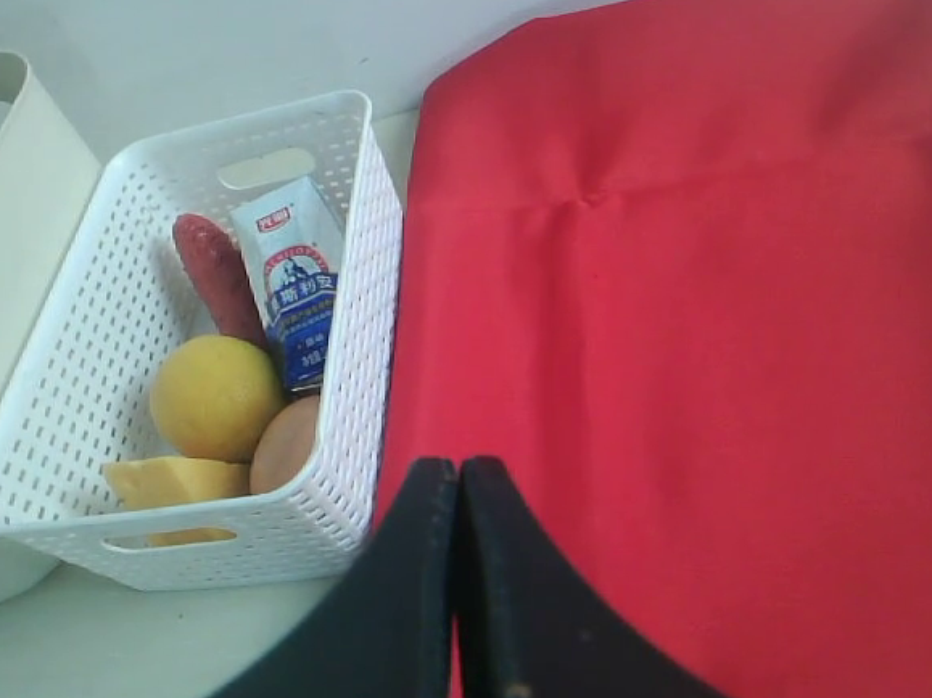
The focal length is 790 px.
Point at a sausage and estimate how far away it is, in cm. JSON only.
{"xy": [210, 258], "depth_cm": 39.6}
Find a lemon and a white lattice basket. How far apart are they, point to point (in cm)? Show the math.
Lemon: pixel (218, 394), depth ~ 33.8 cm
White lattice basket: pixel (121, 306), depth ~ 38.5 cm
Gap in the image plane ~ 7.1 cm
Depth gap = 38.5 - 33.8 = 4.7 cm
Straight-line distance = sqrt(gap in the image plane**2 + depth gap**2) = sqrt(7.1**2 + 4.7**2) = 8.5 cm
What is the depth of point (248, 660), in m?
0.317
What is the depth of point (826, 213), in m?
0.353
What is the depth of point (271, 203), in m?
0.380
